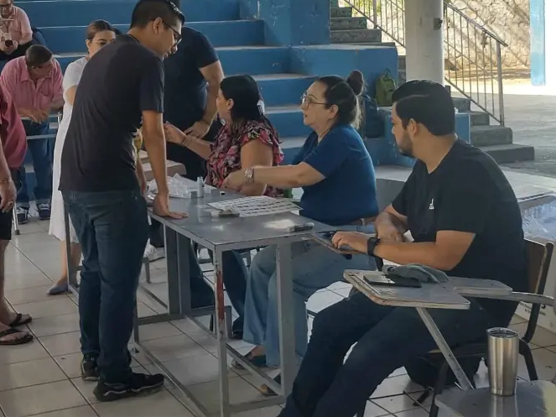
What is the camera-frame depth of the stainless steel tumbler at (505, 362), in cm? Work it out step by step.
Edge pixels: (503, 327), (503, 396)
Real span parallel to the image plane ≈ 16.3 cm
Apparent span = 396 - 327 = 69 px
Focal length ≈ 830 px
Depth = focal length · real span / apparent span = 830 · 16.3 / 69 = 196.1 cm
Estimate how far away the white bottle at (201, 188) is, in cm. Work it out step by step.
Edge pixels: (200, 176), (200, 198)
Real span parallel to the image plane ≈ 9.5 cm
Apparent span = 198 - 176 = 22 px
Depth = focal length · real span / apparent span = 830 · 9.5 / 22 = 358.4 cm
